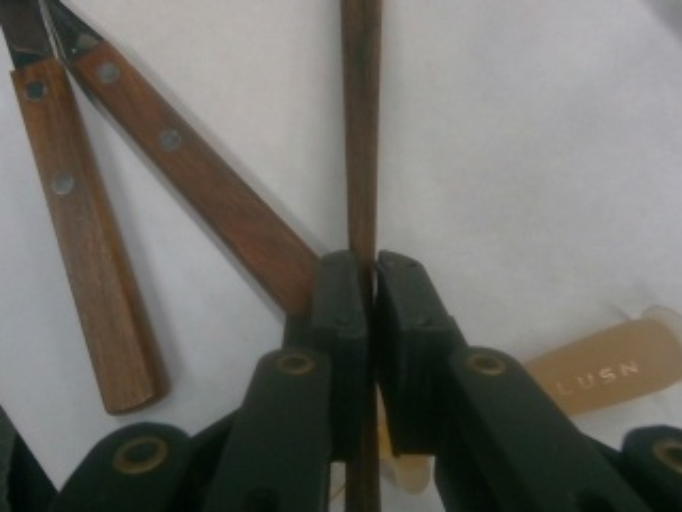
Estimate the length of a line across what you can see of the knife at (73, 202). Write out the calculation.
Real size ≈ 1.4 cm
Endpoints: (50, 209), (105, 193)
Size in the image = √((105 - 50)² + (209 - 193)²) = 57 px
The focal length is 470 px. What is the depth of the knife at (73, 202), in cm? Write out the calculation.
Depth = focal length × real size / size in the image = 470 × 1.4 / 57 = 11.5 cm
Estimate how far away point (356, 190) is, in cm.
13.0
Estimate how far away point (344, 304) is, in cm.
8.0
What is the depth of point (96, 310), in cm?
11.7
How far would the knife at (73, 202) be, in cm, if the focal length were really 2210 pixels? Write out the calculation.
Depth = focal length × real size / size in the image = 2210 × 1.4 / 57 = 54.3 cm
